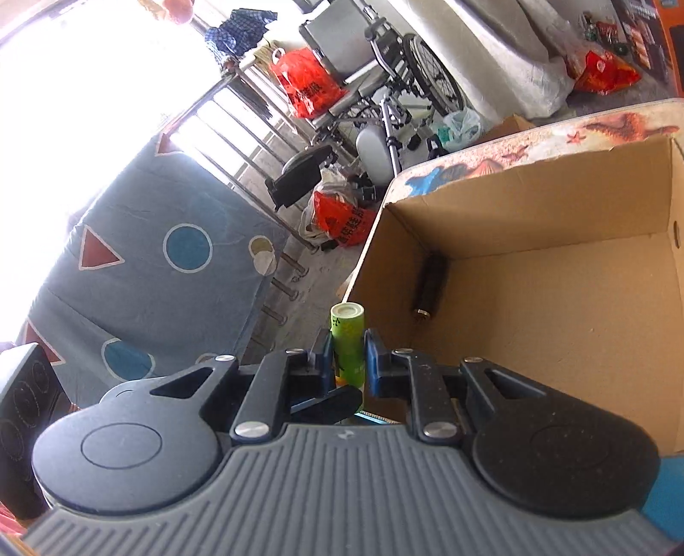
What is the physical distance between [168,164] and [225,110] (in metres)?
0.519

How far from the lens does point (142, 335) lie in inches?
42.55

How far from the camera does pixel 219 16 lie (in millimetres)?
1658

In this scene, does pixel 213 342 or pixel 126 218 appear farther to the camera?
pixel 213 342

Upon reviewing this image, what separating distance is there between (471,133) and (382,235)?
1058mm

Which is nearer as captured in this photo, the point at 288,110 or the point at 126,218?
the point at 126,218

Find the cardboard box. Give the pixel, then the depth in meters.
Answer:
(513, 205), 0.283 meters

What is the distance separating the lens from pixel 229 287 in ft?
4.589

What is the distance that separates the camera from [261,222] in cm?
157.4

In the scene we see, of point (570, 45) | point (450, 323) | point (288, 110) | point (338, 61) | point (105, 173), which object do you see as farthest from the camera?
point (288, 110)

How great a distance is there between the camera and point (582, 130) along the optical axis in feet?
0.785

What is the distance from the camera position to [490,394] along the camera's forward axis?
6.8 cm

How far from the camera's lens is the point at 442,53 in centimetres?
98.7

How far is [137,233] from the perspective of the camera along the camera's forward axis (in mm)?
1132

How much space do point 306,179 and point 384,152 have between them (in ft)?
1.027

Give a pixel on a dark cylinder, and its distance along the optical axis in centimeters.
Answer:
(430, 287), 39.5 centimeters

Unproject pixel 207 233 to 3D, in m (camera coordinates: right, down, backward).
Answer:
(-0.630, -0.132, -1.362)

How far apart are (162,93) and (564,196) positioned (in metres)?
1.987

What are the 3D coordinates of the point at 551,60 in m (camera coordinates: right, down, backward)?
(0.839, -0.822, -0.904)
